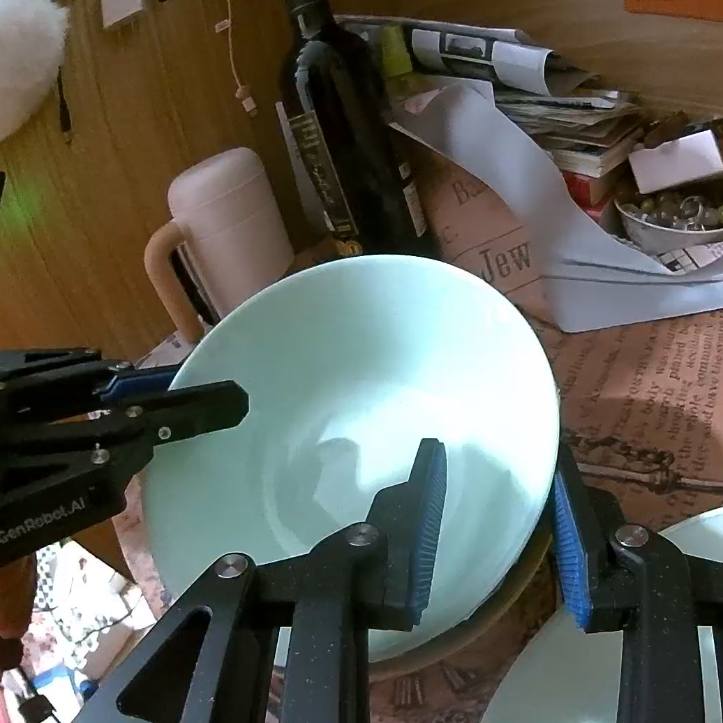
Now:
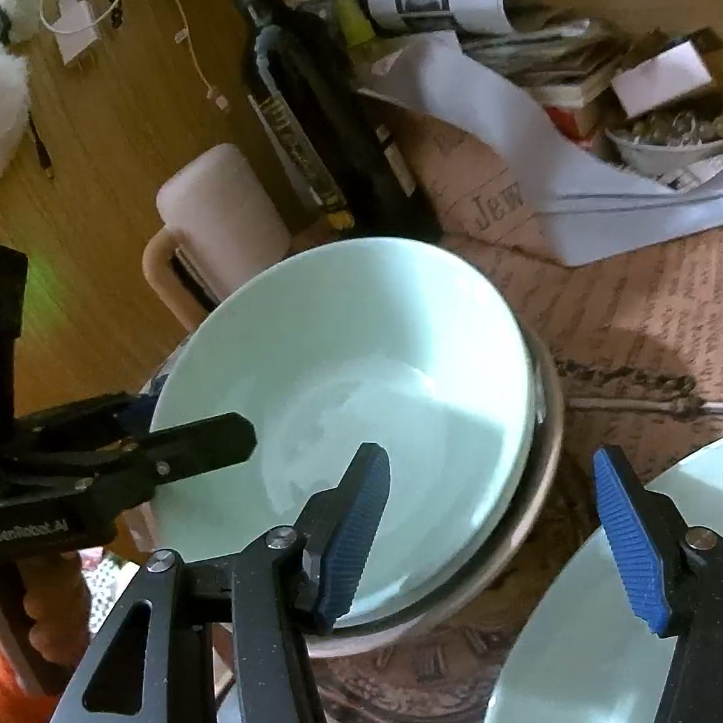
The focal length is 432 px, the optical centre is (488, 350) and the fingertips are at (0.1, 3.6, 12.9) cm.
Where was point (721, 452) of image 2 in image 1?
[694, 527]
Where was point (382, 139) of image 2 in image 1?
[404, 176]
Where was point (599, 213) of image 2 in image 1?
[599, 283]
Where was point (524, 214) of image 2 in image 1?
[529, 275]
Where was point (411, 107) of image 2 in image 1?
[436, 150]
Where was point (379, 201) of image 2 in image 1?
[391, 237]
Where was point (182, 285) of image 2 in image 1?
[179, 282]
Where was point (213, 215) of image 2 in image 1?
[222, 217]
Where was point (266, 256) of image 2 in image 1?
[269, 269]
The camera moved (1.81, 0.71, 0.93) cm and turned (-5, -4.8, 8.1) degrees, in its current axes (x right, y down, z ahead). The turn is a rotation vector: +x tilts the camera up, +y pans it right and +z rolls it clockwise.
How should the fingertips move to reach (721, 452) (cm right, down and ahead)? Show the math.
Match in image 1: (694, 527)
Lens distortion: too large to triangulate
Depth by eye ~ 11.1 cm
Right of the camera ~ 6.8 cm
Down from the camera ~ 3.0 cm
From the fingertips = (right, down, depth) - fingertips = (6.8, 3.0, 11.1) - (0.1, 3.6, 12.9) = (6.7, -0.6, -1.8) cm
Between the fingers? no
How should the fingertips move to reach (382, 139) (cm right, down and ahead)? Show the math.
Match in image 1: (404, 176)
Lens distortion: too large to triangulate
Depth by eye ~ 25.8 cm
Right of the camera ~ -7.1 cm
Down from the camera ~ -14.1 cm
From the fingertips = (right, down, depth) - fingertips = (-7.1, -14.1, 25.8) - (0.1, 3.6, 12.9) = (-7.2, -17.7, 12.9) cm
Between the fingers? no
